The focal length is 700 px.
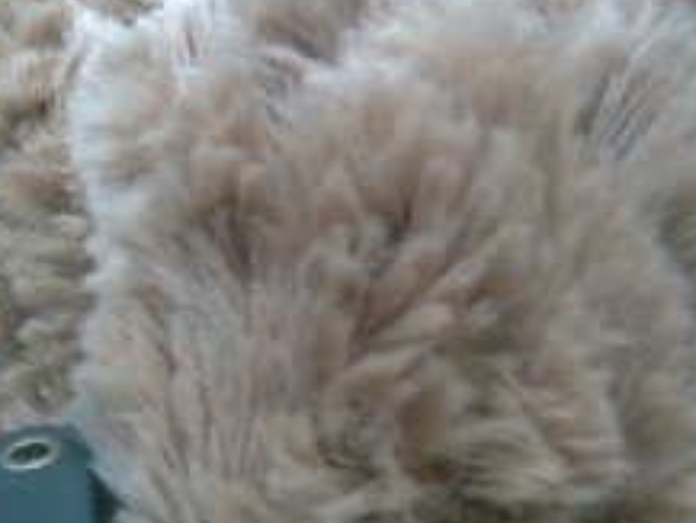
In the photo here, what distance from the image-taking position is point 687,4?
7.6 cm

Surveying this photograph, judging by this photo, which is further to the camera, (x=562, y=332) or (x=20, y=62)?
(x=20, y=62)

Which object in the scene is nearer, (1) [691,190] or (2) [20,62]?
(1) [691,190]

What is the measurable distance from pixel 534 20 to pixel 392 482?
0.049 m

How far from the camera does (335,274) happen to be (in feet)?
0.223

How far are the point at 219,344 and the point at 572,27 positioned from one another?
0.049 metres

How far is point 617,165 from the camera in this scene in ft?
0.230

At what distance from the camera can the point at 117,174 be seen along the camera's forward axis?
0.257ft

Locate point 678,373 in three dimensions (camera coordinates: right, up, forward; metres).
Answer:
(0.031, -0.011, 0.066)

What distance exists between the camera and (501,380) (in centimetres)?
6.5

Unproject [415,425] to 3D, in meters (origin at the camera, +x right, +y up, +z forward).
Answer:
(0.006, -0.015, 0.065)

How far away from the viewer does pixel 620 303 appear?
0.067 meters

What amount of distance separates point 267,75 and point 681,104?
1.69 inches

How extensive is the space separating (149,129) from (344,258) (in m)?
0.028

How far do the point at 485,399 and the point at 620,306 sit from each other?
1.6cm

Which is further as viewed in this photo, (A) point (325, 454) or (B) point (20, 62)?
(B) point (20, 62)

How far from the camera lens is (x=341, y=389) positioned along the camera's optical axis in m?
0.066

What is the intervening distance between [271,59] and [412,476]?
46mm

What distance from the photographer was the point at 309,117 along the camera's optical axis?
72 mm

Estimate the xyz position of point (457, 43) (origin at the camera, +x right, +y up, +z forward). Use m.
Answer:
(0.011, 0.022, 0.073)

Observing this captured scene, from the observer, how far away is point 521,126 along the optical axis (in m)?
0.070
